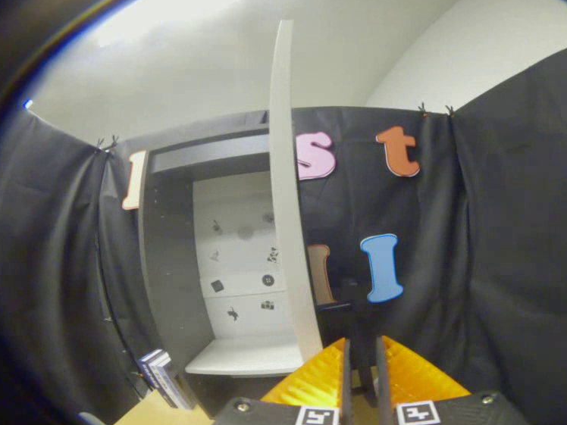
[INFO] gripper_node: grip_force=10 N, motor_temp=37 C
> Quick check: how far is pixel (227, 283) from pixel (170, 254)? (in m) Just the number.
0.06
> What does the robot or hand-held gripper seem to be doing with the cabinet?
It seems to be opening or closing the cabinet door.
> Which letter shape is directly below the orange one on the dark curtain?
The blue letter shape, which looks like an l, is below the orange t.
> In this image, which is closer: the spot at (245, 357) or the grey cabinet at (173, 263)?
spot at (245, 357)
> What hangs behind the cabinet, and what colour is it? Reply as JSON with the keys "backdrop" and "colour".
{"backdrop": "curtain", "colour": "black"}
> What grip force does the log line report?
10 N
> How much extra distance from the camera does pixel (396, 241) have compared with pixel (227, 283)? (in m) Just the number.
0.05
